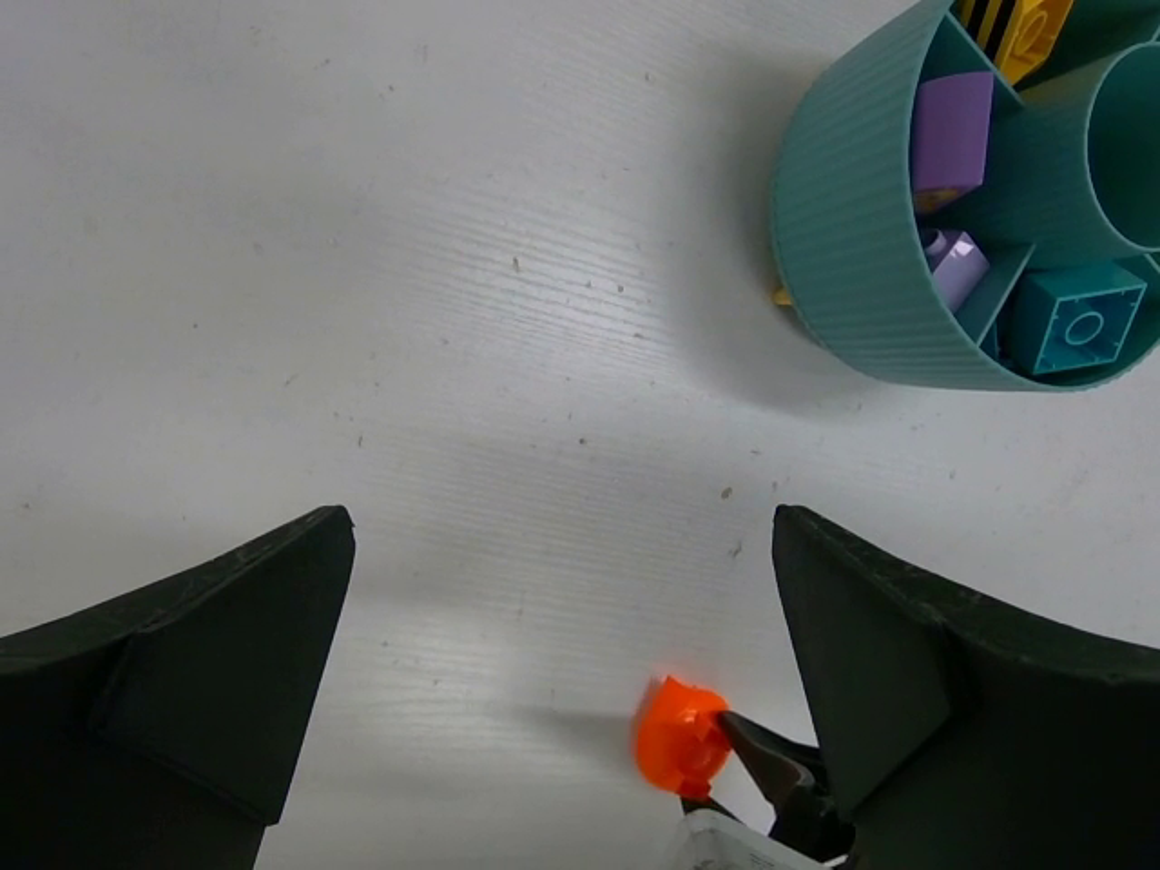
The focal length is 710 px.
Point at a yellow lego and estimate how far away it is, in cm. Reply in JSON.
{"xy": [1017, 31], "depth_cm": 21.6}
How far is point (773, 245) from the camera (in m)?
0.28
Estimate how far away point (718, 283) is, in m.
0.30
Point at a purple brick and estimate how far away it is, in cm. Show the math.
Pixel: (952, 107)
Endpoints: (913, 138), (987, 145)
Span in the image = √((987 − 913)² + (145 − 138)²) = 74 px
Actual span ≈ 2.0 cm
Distance from the camera = focal length × actual span / span in the image = 710 × 2.0 / 74 = 19.2 cm
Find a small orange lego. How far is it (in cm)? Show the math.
Pixel: (682, 747)
Endpoints: (665, 788), (702, 690)
Span in the image = √((702 − 665)² + (788 − 690)²) = 105 px
Actual span ≈ 4.3 cm
Distance from the camera = focal length × actual span / span in the image = 710 × 4.3 / 105 = 29.1 cm
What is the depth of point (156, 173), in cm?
22.7
